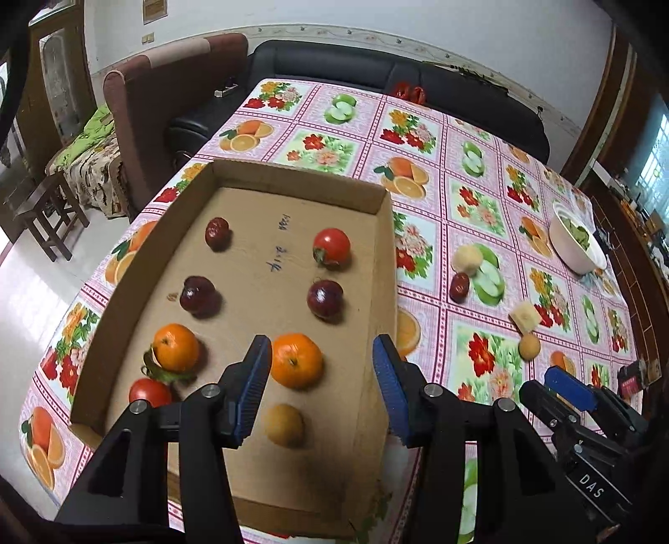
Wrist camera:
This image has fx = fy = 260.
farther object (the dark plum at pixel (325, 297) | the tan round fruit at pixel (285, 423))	the dark plum
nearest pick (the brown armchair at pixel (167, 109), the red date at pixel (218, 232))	the red date
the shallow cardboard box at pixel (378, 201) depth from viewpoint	10.5 inches
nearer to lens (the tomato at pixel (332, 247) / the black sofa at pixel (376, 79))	the tomato
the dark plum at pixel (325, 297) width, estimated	1.1 inches
